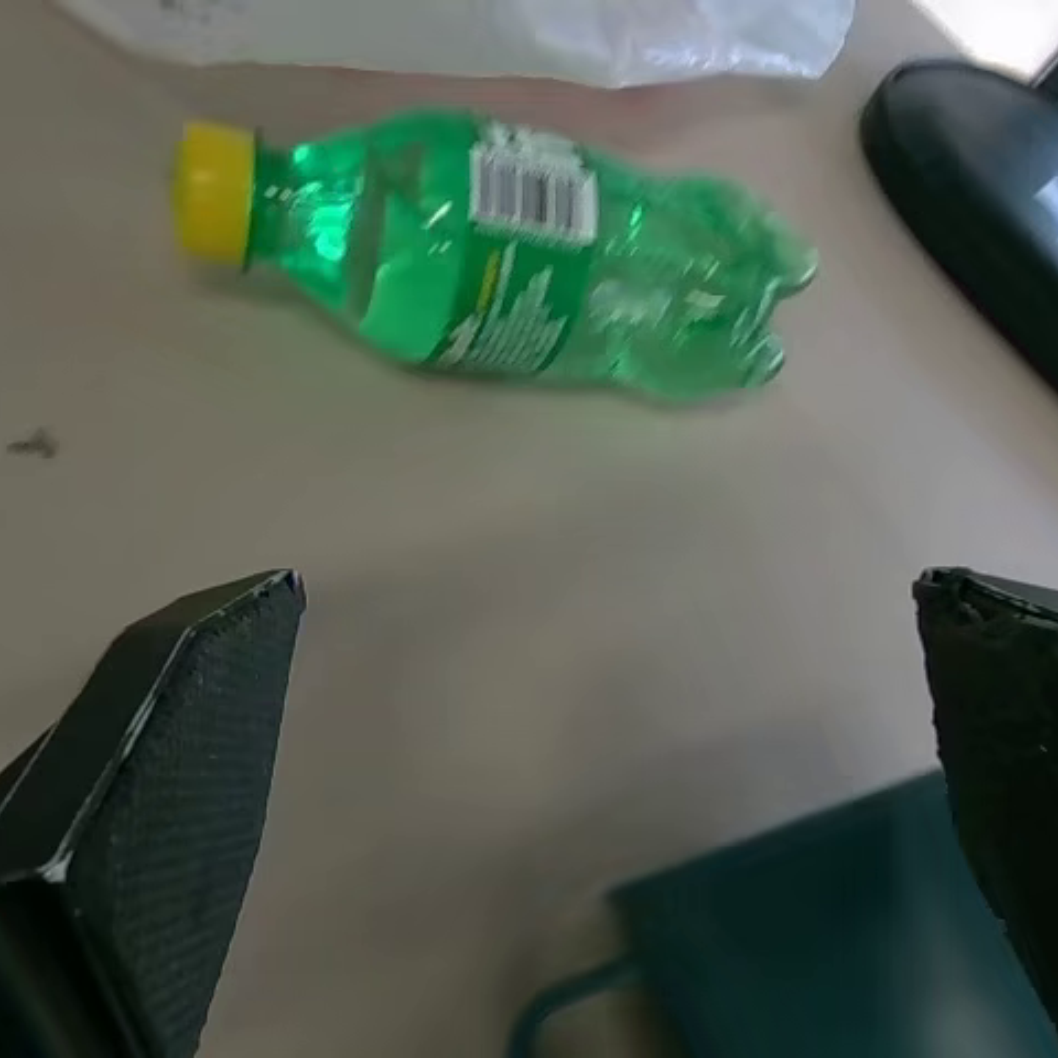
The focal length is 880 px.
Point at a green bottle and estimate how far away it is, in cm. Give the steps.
Location: (512, 254)
Opposite edges: (174, 170), (770, 324)
Size in the image = sqrt((770 - 174)**2 + (324 - 170)**2) = 616 px
Physical size ~ 15.2 cm
Distance from the camera = focal length * physical size / size in the image = 880 * 15.2 / 616 = 21.7 cm
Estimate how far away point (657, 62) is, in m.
0.360
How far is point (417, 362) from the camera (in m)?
0.220
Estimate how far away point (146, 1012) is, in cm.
6.3
